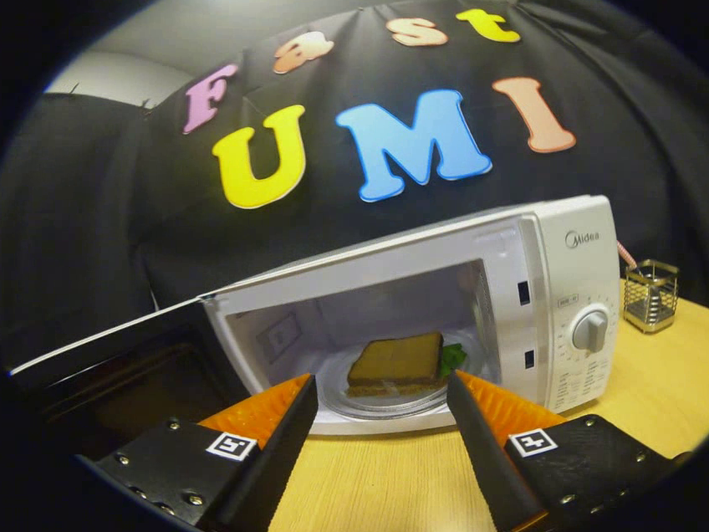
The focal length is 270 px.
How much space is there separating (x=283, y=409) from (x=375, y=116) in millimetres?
719

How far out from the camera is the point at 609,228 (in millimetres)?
134

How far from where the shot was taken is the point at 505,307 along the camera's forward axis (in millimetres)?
201

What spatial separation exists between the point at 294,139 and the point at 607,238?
2.418 ft

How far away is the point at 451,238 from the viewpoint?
7.85 inches

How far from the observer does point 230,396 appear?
26.1cm

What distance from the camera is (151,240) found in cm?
80.6

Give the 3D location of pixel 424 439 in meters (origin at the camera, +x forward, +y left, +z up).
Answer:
(0.244, -0.073, -0.226)

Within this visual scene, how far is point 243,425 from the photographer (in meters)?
0.084

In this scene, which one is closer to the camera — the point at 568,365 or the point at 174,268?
the point at 568,365

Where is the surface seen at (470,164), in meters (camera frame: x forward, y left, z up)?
(0.558, -0.264, 0.276)

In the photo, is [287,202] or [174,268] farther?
[174,268]

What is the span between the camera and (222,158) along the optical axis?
2.385 ft

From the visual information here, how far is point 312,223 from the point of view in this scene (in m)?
0.678

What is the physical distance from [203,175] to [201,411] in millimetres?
802

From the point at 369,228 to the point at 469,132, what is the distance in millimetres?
371

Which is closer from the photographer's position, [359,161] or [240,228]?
[359,161]

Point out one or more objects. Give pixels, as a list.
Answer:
- glass turntable (384,401)
- wooden bench (392,486)
